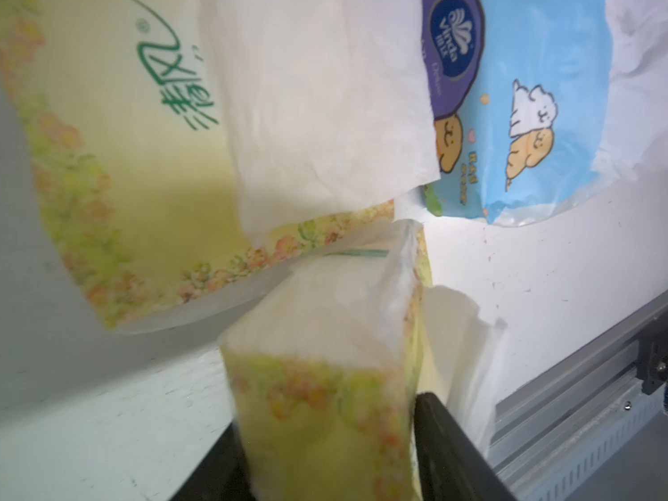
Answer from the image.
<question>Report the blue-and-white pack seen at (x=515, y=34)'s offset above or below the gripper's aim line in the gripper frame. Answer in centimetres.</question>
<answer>10.0 cm up</answer>
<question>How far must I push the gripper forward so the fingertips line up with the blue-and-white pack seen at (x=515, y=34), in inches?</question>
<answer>2.3 in</answer>
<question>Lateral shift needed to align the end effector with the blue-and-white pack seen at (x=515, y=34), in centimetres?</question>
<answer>5.8 cm right</answer>
